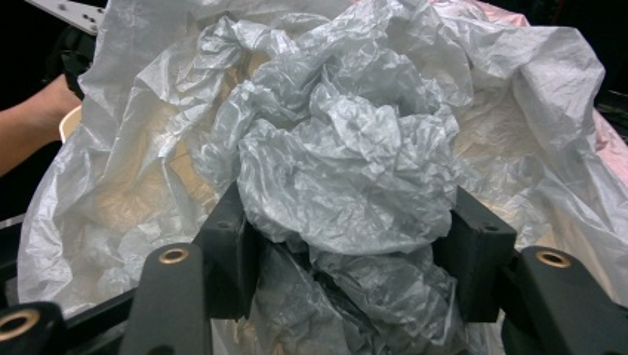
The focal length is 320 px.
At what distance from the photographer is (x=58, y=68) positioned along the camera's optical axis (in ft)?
1.19

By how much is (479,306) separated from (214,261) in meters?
0.06

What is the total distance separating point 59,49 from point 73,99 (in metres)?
0.06

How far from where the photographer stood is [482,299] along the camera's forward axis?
0.07 meters

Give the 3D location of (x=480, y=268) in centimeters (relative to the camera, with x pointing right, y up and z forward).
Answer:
(3.5, -1.9, 6.8)

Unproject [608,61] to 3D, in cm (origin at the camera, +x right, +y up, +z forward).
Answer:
(126.5, 49.8, 137.5)

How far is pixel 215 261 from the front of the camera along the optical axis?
7.0 centimetres

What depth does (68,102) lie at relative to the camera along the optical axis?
1.259 ft

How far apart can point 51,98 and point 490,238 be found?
1.613 ft

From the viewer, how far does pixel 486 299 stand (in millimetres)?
70

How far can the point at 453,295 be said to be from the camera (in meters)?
0.07

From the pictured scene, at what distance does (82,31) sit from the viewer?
1.110 ft

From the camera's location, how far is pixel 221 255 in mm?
70

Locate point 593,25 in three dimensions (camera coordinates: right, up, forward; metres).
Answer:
(1.291, 0.699, 1.478)

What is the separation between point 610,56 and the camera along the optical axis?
135.7 cm
